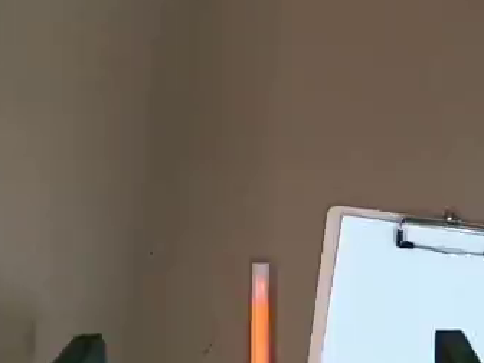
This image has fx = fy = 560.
(1) Operator check: the orange pencil left or right of TCP?
Solution: left
(2) How far does the TCP still need to travel forward to reach the level of the orange pencil (cm)? Number only.
Solution: 32.5
(3) Determine the axial distance between the fingertips and the clipboard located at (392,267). [cm] Number only.
Solution: 33.6
(4) Left or right of the gripper: the clipboard?
Solution: right
(5) How far up or down in the gripper frame must the TCP shift to be aligned with the orange pencil (cm)?
Solution: 16.3 down
